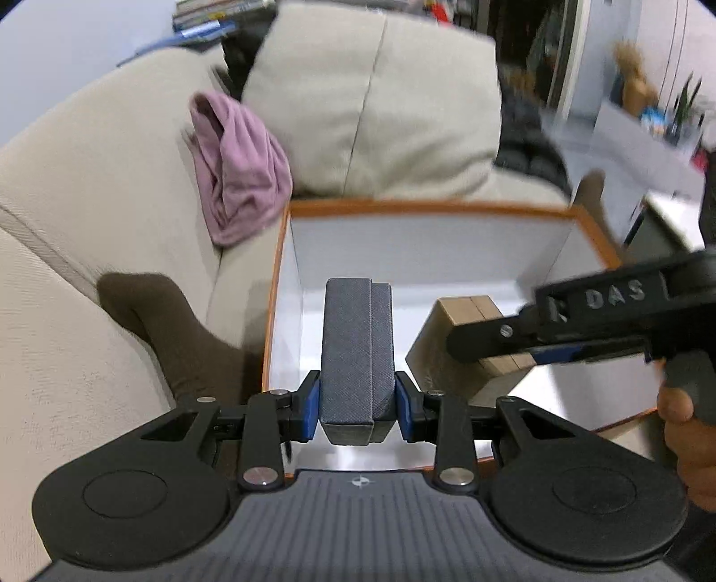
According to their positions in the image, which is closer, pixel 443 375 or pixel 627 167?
pixel 443 375

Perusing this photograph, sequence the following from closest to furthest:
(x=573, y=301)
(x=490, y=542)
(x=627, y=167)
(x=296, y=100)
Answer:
(x=490, y=542)
(x=573, y=301)
(x=296, y=100)
(x=627, y=167)

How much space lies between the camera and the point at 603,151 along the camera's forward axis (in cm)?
164.6

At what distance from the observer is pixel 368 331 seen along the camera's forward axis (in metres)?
0.141

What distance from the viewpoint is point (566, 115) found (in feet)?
6.671

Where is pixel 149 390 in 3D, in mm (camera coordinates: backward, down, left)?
(-255, 85, 194)

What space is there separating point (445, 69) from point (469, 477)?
1.927 feet

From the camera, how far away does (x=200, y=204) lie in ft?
1.353

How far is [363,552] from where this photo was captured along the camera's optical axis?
0.137ft

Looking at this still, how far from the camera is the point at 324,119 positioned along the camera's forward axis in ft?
1.349

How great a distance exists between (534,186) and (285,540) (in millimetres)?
649

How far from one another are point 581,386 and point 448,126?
1.292ft

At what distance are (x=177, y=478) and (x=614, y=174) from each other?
2.202 m

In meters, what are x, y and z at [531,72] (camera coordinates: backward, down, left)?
(-2.093, -1.917, -1.450)

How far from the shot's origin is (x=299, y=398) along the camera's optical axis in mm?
106

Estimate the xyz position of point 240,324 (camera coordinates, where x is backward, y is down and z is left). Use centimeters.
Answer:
(-34.5, 2.9, 13.0)

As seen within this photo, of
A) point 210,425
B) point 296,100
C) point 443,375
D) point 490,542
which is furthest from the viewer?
point 296,100

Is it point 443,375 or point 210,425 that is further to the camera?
point 443,375

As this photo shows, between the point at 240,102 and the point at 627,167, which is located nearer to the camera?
the point at 240,102

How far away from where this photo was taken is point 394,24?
44.6cm

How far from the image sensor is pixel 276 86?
410 millimetres

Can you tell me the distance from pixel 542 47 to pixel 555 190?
2495mm

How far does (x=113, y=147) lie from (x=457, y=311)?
0.411 meters
